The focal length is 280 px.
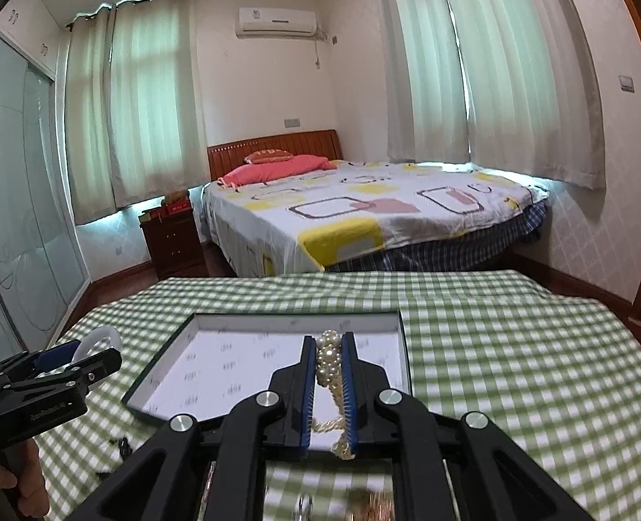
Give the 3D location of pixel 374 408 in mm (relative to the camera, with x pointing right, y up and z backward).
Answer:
(15, -42, -71)

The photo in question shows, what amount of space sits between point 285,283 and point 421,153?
1690 millimetres

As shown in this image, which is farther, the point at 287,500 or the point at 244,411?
the point at 287,500

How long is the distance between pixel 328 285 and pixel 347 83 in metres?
2.634

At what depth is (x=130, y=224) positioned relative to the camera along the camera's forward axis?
6.941 feet

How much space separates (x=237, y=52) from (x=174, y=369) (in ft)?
9.522

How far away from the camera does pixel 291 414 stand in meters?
0.071

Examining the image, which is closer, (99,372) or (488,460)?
(488,460)

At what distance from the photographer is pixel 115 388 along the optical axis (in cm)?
30.8

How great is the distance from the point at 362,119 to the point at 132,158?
2119 mm

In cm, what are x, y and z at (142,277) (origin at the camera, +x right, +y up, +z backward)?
(-157.9, -13.3, -212.4)

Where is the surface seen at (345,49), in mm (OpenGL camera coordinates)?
(235, 2137, -2238)

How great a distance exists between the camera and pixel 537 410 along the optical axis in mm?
202

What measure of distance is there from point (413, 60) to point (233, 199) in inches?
61.86

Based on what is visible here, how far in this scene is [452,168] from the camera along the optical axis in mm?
1686

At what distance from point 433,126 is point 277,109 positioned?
160.6 centimetres

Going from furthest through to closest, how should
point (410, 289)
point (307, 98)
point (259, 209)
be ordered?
point (307, 98) → point (259, 209) → point (410, 289)

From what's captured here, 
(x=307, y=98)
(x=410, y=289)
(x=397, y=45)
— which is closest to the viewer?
(x=410, y=289)

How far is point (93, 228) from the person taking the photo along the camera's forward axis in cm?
192.8

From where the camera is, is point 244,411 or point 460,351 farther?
point 460,351

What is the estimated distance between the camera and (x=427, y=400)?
261 mm

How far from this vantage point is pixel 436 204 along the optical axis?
2.969ft

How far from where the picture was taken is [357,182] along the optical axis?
1.346 metres
